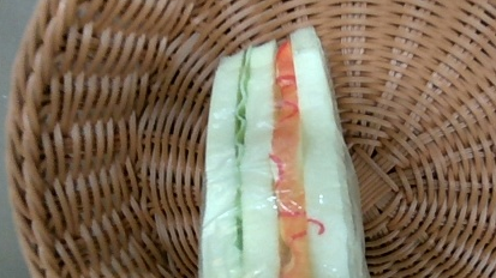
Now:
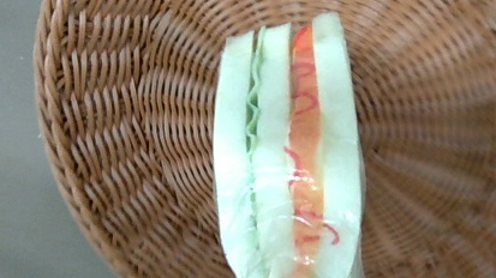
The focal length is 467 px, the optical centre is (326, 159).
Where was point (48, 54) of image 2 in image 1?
[35, 72]
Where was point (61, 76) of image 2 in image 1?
[47, 101]
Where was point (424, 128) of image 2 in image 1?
[483, 209]
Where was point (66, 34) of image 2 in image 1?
[63, 49]
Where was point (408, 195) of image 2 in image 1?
out of view
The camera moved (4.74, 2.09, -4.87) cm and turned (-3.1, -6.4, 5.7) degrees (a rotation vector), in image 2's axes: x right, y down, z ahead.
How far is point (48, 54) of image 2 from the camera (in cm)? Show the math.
Same point in image 1: (35, 72)
Lens distortion: small
Without the rotation = (35, 72) rotated by (3.1, 6.4, -5.7) degrees = (93, 77)
Parallax in x = 93 − 48 = 45 px
Pixels from centre = 93 − 326 = -233 px
Depth = (focal length × move right − pixels from centre × move ahead) ÷ parallax = (467 × 4.74 − (-233) × (-4.87)) ÷ 45 = (2213.58 − 1134.71) ÷ 45 = 1078.87 ÷ 45 = 24.0 cm
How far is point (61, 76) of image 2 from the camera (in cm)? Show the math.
Same point in image 1: (47, 101)
Lens distortion: small
Without the rotation = (47, 101) rotated by (3.1, 6.4, -5.7) degrees = (107, 103)
Parallax in x = 107 − 61 = 46 px
Pixels from centre = 107 − 326 = -219 px
Depth = (focal length × move right − pixels from centre × move ahead) ÷ parallax = (467 × 4.74 − (-219) × (-4.87)) ÷ 46 = (2213.58 − 1066.53) ÷ 46 = 1147.05 ÷ 46 = 24.9 cm
